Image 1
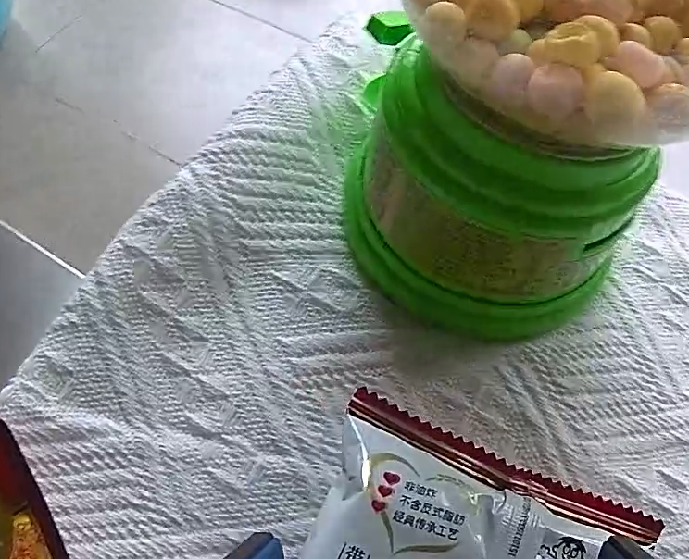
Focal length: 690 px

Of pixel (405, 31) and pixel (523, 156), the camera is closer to pixel (523, 156).
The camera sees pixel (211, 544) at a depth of 156 millimeters.
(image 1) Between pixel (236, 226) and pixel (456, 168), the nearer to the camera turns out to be pixel (456, 168).
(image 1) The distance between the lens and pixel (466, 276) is 176 millimeters.
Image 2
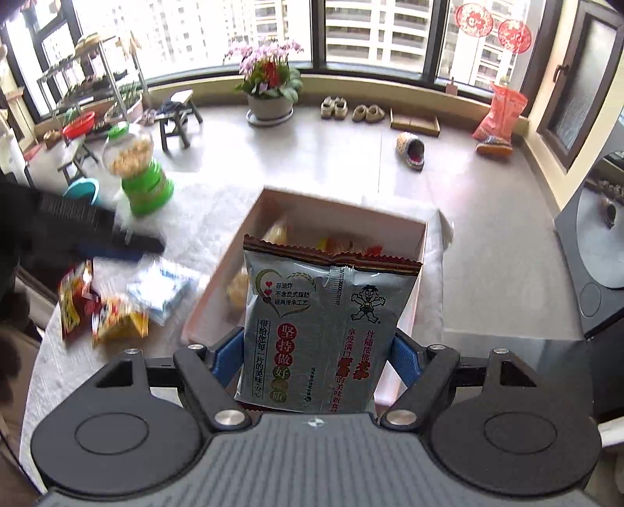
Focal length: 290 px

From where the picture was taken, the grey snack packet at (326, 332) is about 110 millimeters away.
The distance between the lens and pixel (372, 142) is 1384 millimeters.
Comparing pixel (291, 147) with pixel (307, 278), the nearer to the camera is pixel (307, 278).
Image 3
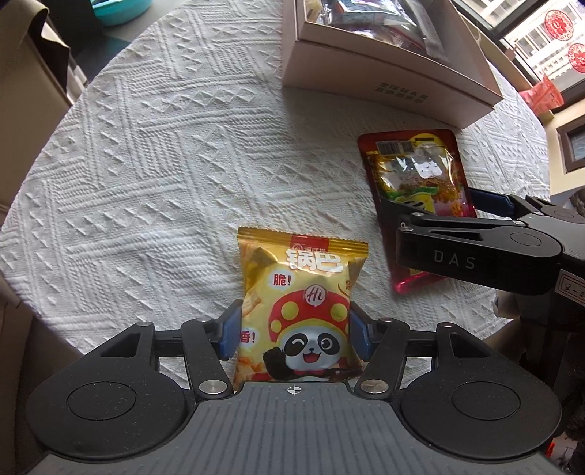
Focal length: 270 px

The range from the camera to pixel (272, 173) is 184 millimeters.
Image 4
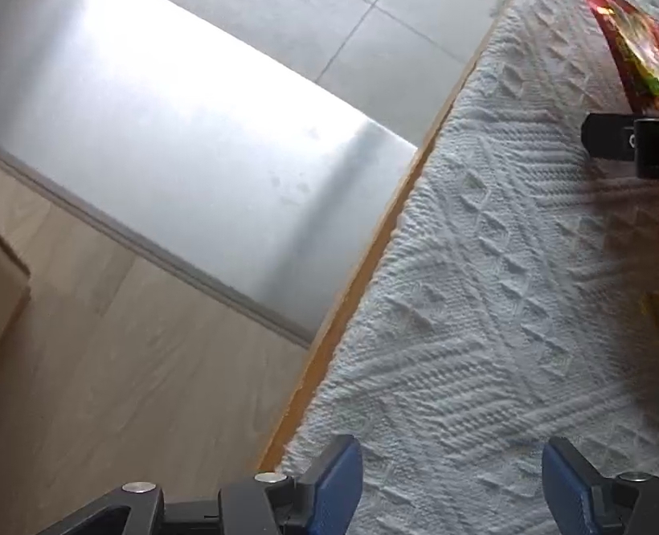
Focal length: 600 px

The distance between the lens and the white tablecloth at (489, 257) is 208 millimeters.
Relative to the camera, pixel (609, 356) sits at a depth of 214 millimeters.
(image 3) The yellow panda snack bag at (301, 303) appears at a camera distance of 130 millimeters.
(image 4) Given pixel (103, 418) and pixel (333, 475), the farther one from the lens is pixel (103, 418).
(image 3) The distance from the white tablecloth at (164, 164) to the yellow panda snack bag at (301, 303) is 129 millimeters.
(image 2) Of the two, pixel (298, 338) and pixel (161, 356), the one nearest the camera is pixel (298, 338).
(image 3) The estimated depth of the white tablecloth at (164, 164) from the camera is 168 millimeters.
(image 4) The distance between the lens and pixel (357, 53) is 852 millimeters.
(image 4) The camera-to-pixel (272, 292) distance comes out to 729 millimeters.
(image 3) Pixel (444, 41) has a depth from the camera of 229 millimeters.
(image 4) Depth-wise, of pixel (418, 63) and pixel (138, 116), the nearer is pixel (138, 116).
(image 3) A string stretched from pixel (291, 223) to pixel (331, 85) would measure 118 millimeters.
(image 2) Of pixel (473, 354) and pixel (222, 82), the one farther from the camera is pixel (222, 82).
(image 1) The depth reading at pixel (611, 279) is 206 millimeters.
